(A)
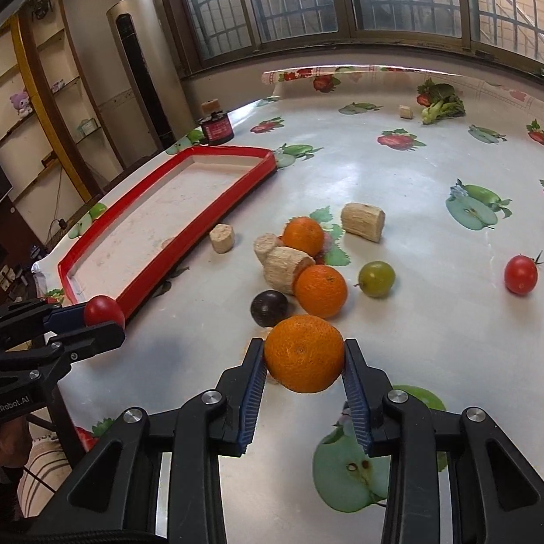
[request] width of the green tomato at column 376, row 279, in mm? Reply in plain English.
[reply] Side to side, the width of the green tomato at column 376, row 279 is about 26 millimeters.
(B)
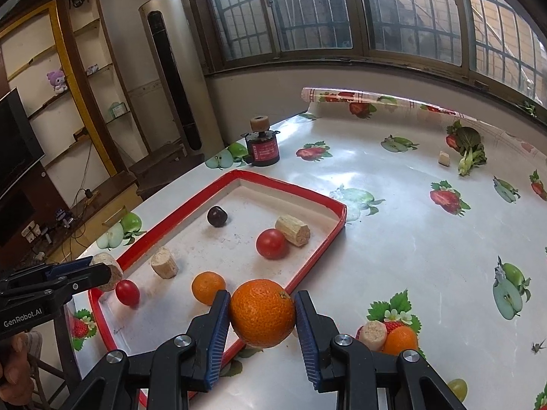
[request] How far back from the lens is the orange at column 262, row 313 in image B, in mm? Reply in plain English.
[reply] The estimated depth of the orange at column 262, row 313 in image B from the camera is 102 millimeters.
